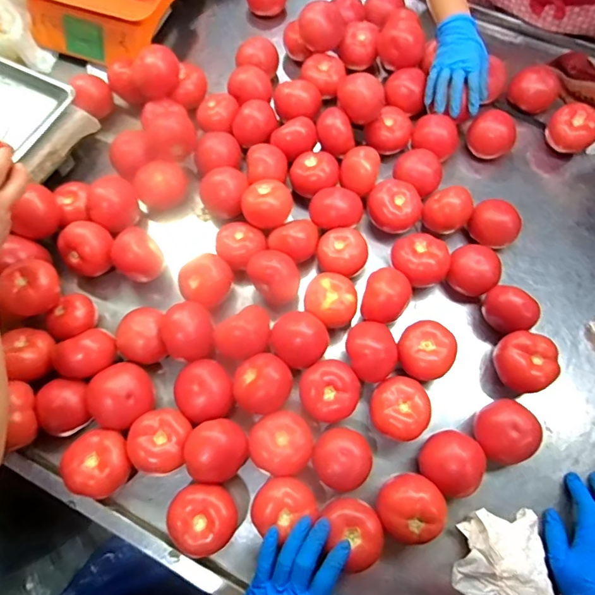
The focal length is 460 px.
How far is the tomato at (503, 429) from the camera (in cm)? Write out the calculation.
Edges: (491, 403), (527, 459)
Real size ≈ 8.8 cm
Size in pixels = √((527 − 491)² + (459 − 403)²) = 67 px
Distance = focal length × real size ÷ size in pixels = 460 × 8.8 ÷ 67 = 60.4 cm
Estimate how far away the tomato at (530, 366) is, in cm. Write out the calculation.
Edges: (492, 362), (558, 362)
Real size ≈ 9.0 cm
Size in pixels = 558 − 492 = 66 px
Distance = focal length × real size ÷ size in pixels = 460 × 9.0 ÷ 66 = 62.7 cm
